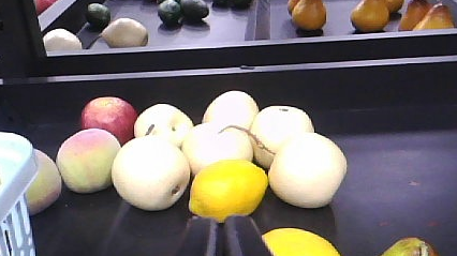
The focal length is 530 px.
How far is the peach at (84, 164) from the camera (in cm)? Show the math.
Physical size ~ 7.9 cm
Edge pixels: (78, 191), (94, 128)
Apparent size = sqrt((94 - 78)**2 + (191 - 128)**2) = 65 px
Depth = focal length * physical size / apparent size = 530 * 7.9 / 65 = 64.4 cm
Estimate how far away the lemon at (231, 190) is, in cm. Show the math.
Physical size ~ 7.4 cm
Edge pixels: (194, 179), (260, 200)
Apparent size = sqrt((260 - 194)**2 + (200 - 179)**2) = 69 px
Depth = focal length * physical size / apparent size = 530 * 7.4 / 69 = 56.8 cm
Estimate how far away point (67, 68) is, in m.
0.90
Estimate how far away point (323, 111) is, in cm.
80.3
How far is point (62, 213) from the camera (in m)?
0.61
